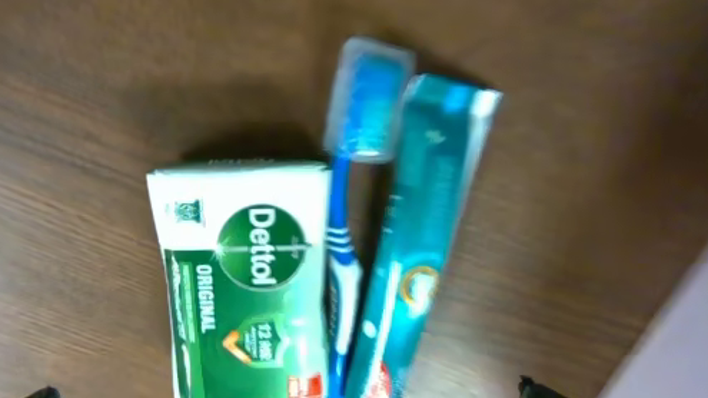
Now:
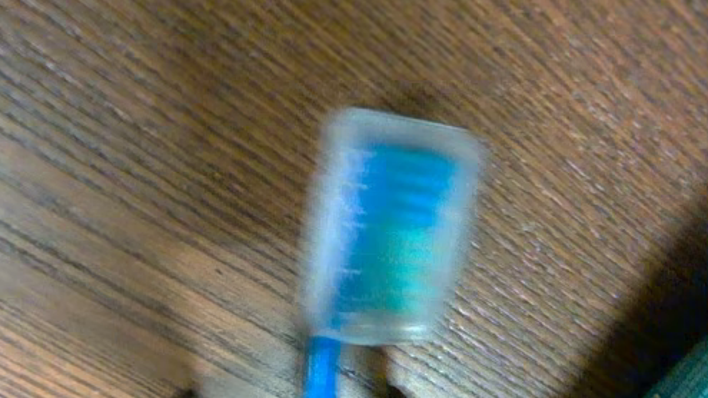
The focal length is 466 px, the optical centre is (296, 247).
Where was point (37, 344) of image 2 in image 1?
[103, 222]
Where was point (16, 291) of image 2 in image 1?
[87, 193]
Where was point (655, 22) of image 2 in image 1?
out of view
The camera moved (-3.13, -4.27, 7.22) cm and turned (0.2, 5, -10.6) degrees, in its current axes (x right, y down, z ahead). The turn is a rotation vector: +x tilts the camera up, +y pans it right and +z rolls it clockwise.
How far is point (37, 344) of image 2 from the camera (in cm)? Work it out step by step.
In image 1: (103, 222)
Lens distortion: small
Corrected for the turn = (103, 222) rotated by (-0.2, -5, 10.6) degrees = (62, 182)
Disparity in y = 182 - 344 = -162 px
Pixels from centre = 182 - 247 = -65 px
Depth = (focal length × move down - pixels from centre × move ahead) / disparity = (466 × (-4.27) - (-65) × 7.22) / (-162) = (-1989.82 - (-469.3)) / (-162) = -1520.52 / (-162) = 9.4 cm
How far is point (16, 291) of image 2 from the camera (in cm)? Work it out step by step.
In image 1: (87, 193)
Lens distortion: small
Corrected for the turn = (87, 193) rotated by (-0.2, -5, 10.6) degrees = (51, 149)
Disparity in y = 149 - 291 = -142 px
Pixels from centre = 149 - 247 = -98 px
Depth = (focal length × move down - pixels from centre × move ahead) / disparity = (466 × (-4.27) - (-98) × 7.22) / (-142) = (-1989.82 - (-707.56)) / (-142) = -1282.26 / (-142) = 9.0 cm
